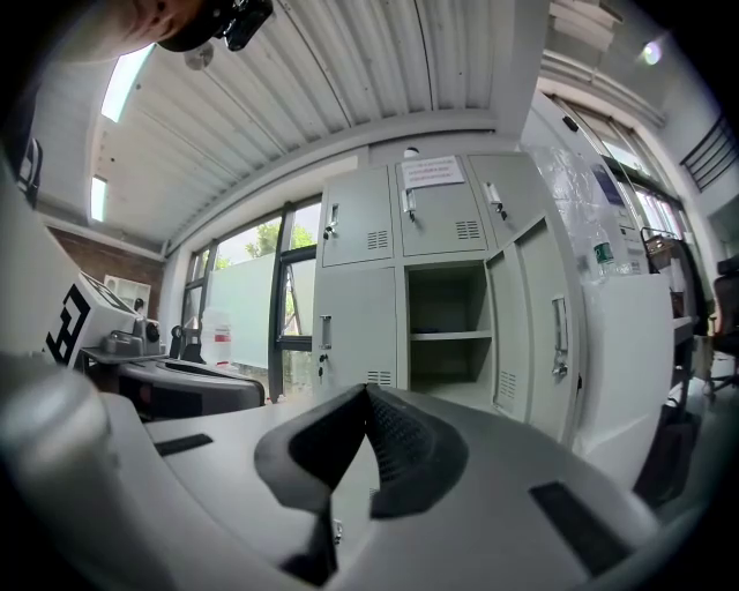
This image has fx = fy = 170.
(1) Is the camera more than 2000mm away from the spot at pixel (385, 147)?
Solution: Nope
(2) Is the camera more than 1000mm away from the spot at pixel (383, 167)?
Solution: Nope
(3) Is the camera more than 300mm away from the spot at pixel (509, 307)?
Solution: Yep
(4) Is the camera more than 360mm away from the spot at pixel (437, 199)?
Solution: Yep
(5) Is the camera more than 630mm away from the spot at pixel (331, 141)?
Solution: Yep
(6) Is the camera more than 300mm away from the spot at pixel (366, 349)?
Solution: Yep
